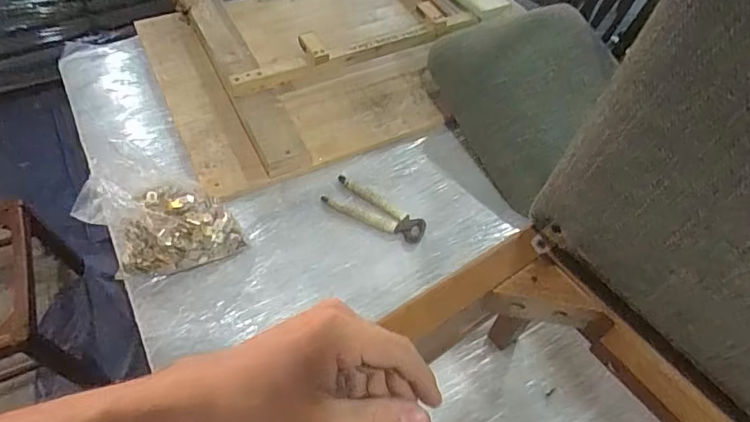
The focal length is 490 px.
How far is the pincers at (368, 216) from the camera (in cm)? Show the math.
Endpoints: (324, 195), (414, 244)
Physical size: about 19.1 cm
Size in the image = sqrt((414 - 324)^2 + (244 - 195)^2) = 102 px
Depth = focal length * physical size / size in the image = 490 * 19.1 / 102 = 91.8 cm
